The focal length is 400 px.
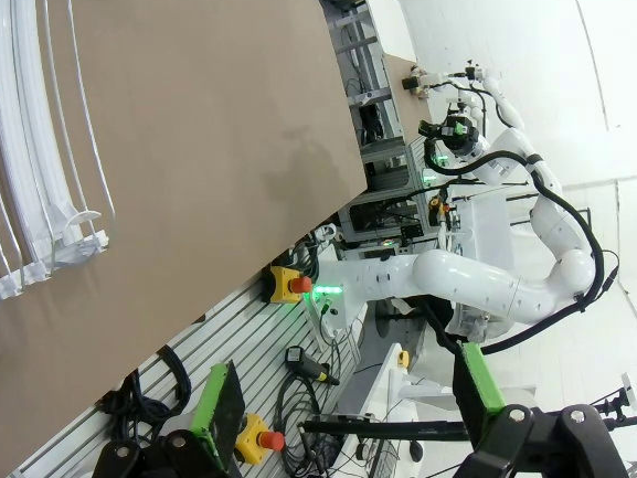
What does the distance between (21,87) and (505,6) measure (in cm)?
445.8

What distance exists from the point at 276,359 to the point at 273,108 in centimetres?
56.0

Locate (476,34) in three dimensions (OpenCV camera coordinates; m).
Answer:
(1.656, -2.201, 3.655)

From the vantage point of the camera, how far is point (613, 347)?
2.92 meters

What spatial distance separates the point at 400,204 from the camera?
10.100ft

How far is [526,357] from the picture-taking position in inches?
132.14

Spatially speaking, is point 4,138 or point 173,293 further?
point 173,293

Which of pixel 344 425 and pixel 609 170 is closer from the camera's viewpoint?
pixel 344 425

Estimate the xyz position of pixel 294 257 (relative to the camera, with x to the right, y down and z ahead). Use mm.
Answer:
(-62, 47, 1004)

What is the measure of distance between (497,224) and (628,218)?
7.084 feet

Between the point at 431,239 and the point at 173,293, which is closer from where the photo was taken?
the point at 173,293

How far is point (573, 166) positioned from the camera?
368.4cm

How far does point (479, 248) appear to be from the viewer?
302.8cm

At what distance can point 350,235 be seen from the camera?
10.403ft

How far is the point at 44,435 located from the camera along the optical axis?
296 mm

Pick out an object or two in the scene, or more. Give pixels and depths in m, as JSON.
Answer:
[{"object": "dispenser", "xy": [27, 131], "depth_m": 0.320}]

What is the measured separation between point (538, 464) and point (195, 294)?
1.636 feet

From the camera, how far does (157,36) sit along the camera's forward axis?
0.50m
